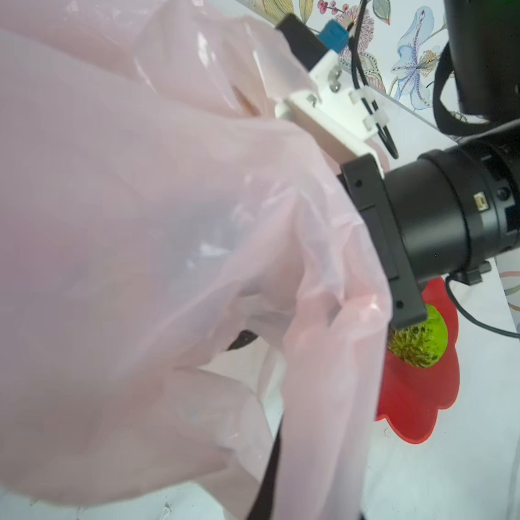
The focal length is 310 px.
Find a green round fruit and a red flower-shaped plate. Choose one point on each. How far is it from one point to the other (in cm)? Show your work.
Green round fruit: pixel (422, 346), depth: about 33.9 cm
Red flower-shaped plate: pixel (426, 398), depth: about 34.0 cm
Gap in the image plane: about 5.4 cm
Depth gap = 34.0 - 33.9 = 0.1 cm
Straight-line distance = sqrt(gap in the image plane^2 + depth gap^2) = sqrt(5.4^2 + 0.1^2) = 5.4 cm
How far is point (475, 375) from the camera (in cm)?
49.5
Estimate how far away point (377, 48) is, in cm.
58.9
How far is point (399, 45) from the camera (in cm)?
59.3
